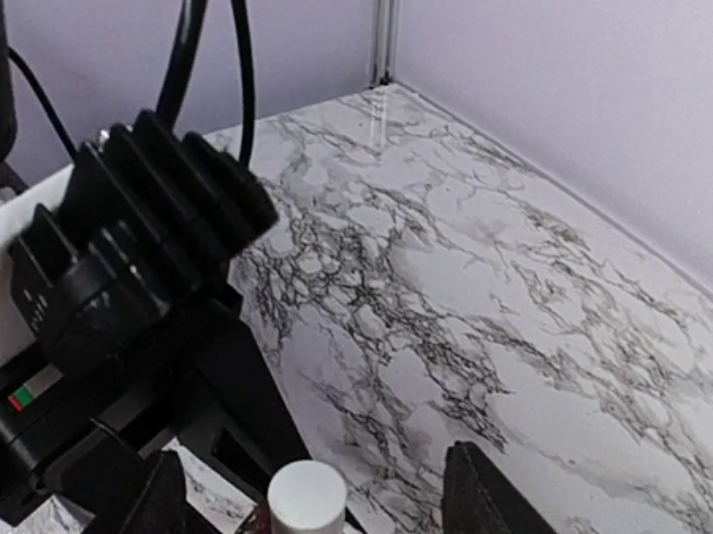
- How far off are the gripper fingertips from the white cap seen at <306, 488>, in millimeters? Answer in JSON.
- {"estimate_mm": 5}
